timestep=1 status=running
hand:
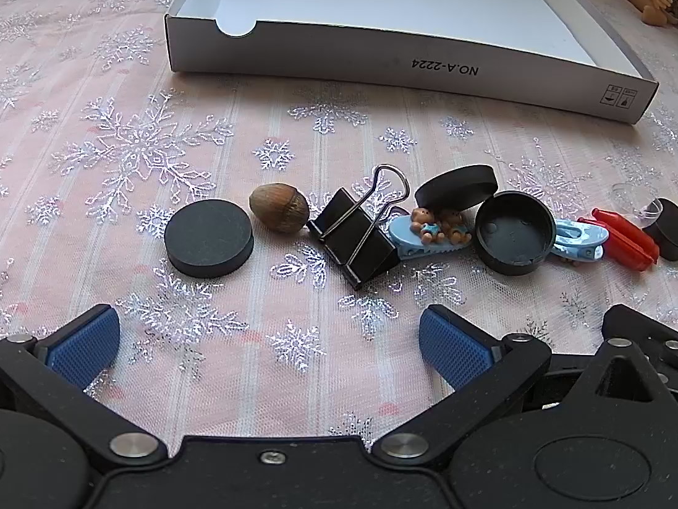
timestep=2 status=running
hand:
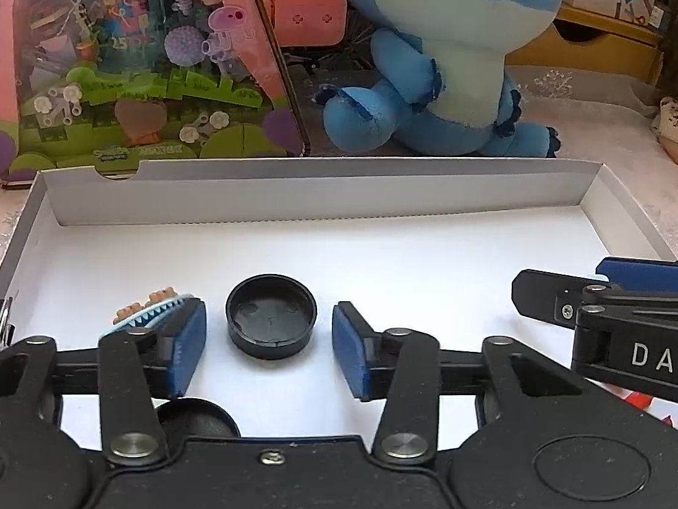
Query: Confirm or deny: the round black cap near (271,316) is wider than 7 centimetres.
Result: nope
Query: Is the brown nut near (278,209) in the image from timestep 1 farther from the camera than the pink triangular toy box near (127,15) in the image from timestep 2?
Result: nope
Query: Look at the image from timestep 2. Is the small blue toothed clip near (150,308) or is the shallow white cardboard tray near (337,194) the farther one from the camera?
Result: the shallow white cardboard tray
